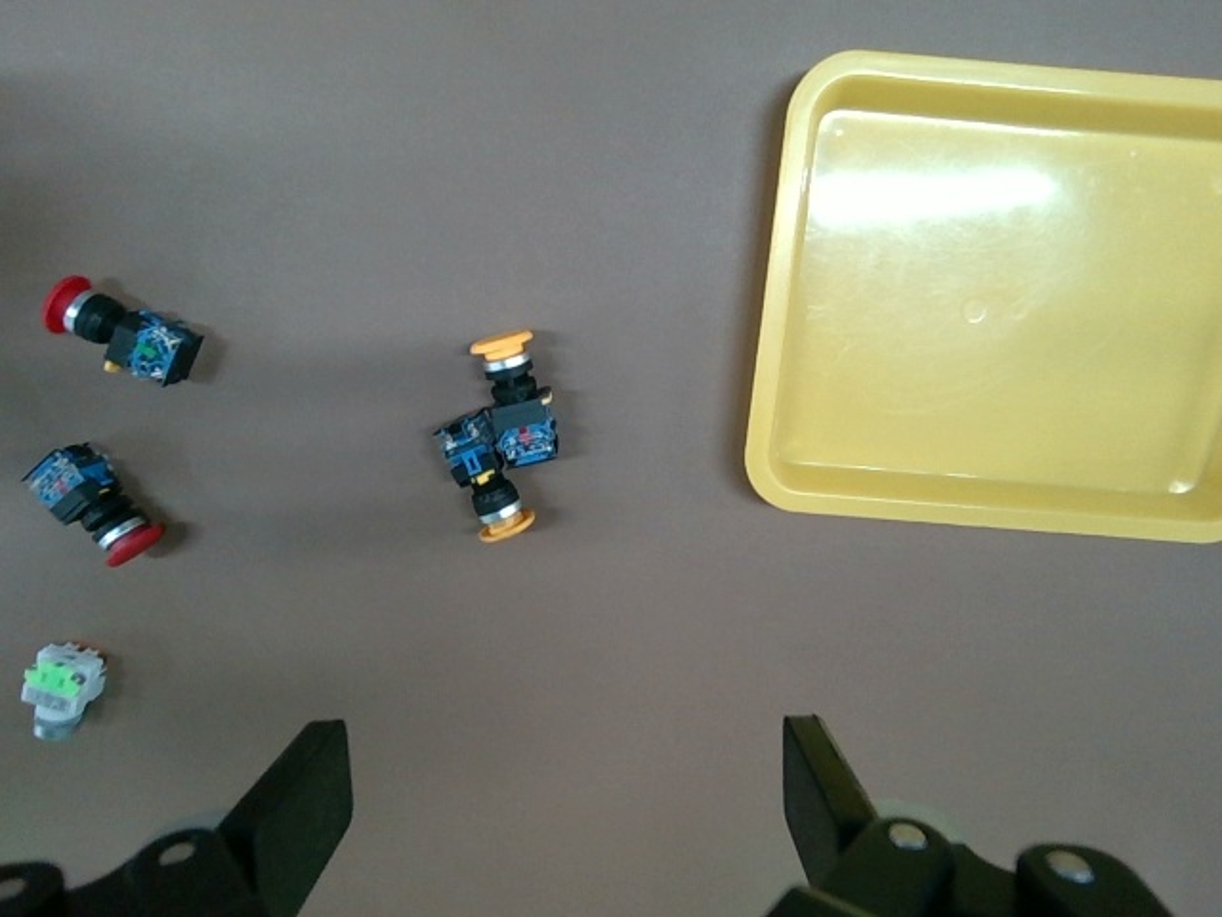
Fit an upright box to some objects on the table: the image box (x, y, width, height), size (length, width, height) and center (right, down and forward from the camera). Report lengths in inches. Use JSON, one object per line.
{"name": "toy with red base", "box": [42, 275, 160, 111], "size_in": [3.5, 1.6, 1.1], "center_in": [-11.7, -3.1, 17.9]}
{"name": "toy with red base", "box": [23, 443, 141, 124], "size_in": [3.1, 1.7, 1.4], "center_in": [-12.9, 1.1, 18.8]}

